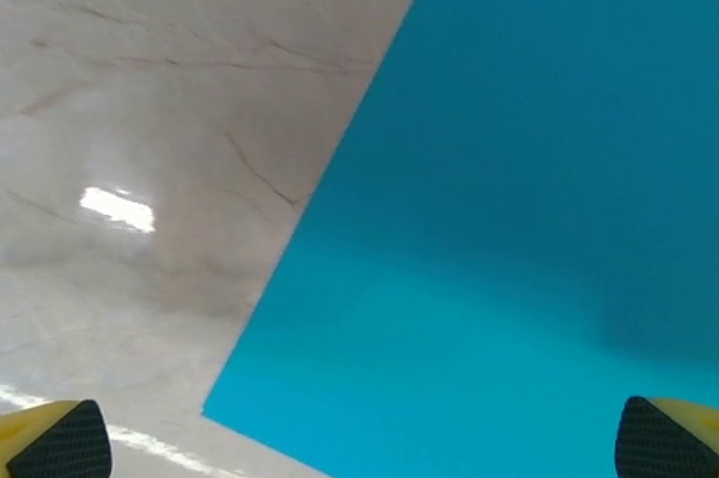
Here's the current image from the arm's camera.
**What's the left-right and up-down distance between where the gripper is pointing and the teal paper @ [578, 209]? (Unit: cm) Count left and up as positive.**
[-3.7, +2.7]

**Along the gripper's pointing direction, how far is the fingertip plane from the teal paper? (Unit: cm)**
2.3

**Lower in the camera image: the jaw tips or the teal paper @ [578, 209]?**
the jaw tips

